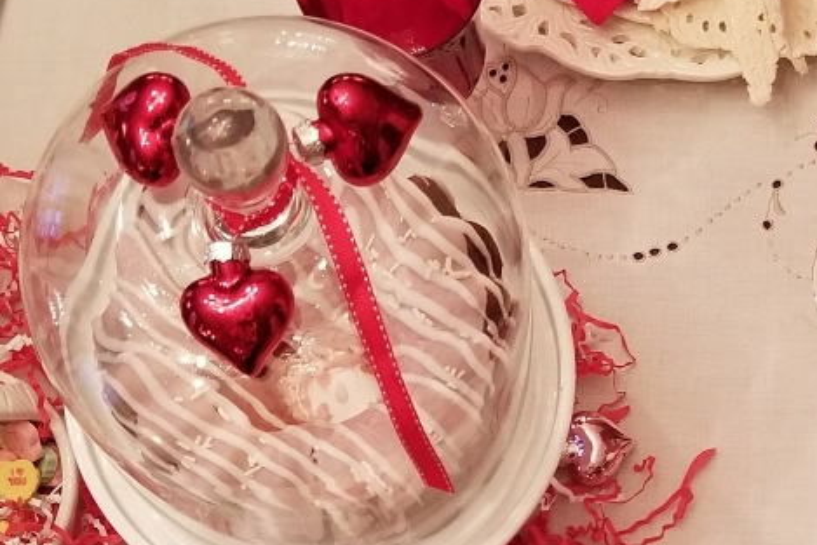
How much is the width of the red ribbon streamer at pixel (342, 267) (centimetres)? It's about 1.2 centimetres across.
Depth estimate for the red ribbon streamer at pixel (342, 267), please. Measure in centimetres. It's 107.4 centimetres away.
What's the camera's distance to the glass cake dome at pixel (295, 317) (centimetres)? That's 108.9 centimetres.
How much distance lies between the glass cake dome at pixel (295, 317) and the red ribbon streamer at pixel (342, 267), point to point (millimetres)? They're about 35 millimetres apart.
